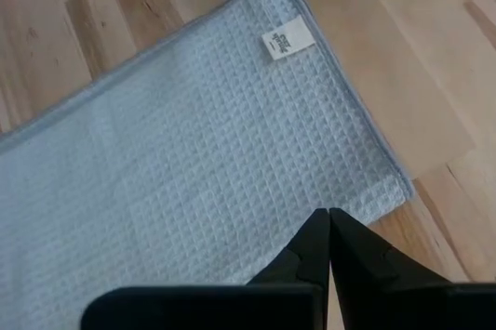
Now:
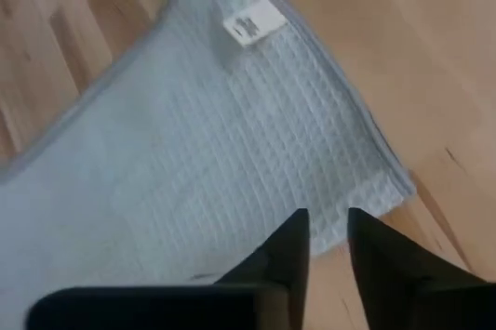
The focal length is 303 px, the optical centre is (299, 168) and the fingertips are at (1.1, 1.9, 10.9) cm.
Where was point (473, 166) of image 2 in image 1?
[465, 179]
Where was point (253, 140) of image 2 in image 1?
[271, 142]
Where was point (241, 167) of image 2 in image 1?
[257, 166]
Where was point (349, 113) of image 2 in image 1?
[361, 128]
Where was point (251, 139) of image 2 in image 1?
[270, 141]
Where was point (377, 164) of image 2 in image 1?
[387, 169]
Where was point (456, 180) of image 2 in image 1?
[452, 189]
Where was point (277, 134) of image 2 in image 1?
[295, 139]
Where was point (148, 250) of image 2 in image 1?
[152, 242]
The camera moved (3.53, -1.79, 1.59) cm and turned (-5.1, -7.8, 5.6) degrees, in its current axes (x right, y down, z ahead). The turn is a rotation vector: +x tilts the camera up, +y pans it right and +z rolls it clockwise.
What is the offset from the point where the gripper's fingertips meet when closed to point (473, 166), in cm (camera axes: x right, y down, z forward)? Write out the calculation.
Same point in image 1: (465, 179)
Lens distortion: small
Corrected for the turn = (465, 179) rotated by (5.1, 7.8, -5.6) degrees = (523, 132)
Shift in x = 523 - 473 = 50 px
Pixels from centre = 523 - 299 = 224 px
Depth = (focal length * move right - pixels from centre * move ahead) / shift = (303 * 3.53 - 224 * 1.59) / 50 = (1069.59 - 356.16) / 50 = 713.43 / 50 = 14.3 cm
Right of the camera = (x - centre x) * depth / focal length = (473 - 299) * 14.3 / 303 = 8.2 cm
Down from the camera = (y - centre y) * depth / focal length = (166 - 168) * 14.3 / 303 = -0.1 cm
Offset = (right, down, depth) - fingertips = (8.2, -0.1, 14.3) - (1.1, 1.9, 10.9) = (7.1, -2.0, 3.4) cm
Between the fingers? no
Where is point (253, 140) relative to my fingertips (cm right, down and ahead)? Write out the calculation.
Same point in image 1: (271, 142)
Lens distortion: small
Corrected for the turn = (271, 142) rotated by (5.1, 7.8, -5.6) degrees = (308, 116)
Shift in x = 308 - 253 = 55 px
Pixels from centre = 308 - 299 = 9 px
Depth = (focal length * move right - pixels from centre * move ahead) / shift = (303 * 3.53 - 9 * 1.59) / 55 = (1069.59 - 14.31) / 55 = 1055.28 / 55 = 19.2 cm
Right of the camera = (x - centre x) * depth / focal length = (253 - 299) * 19.2 / 303 = -2.9 cm
Down from the camera = (y - centre y) * depth / focal length = (140 - 168) * 19.2 / 303 = -1.8 cm
Offset = (right, down, depth) - fingertips = (-2.9, -1.8, 19.2) - (1.1, 1.9, 10.9) = (-4.0, -3.7, 8.3) cm
Between the fingers? no
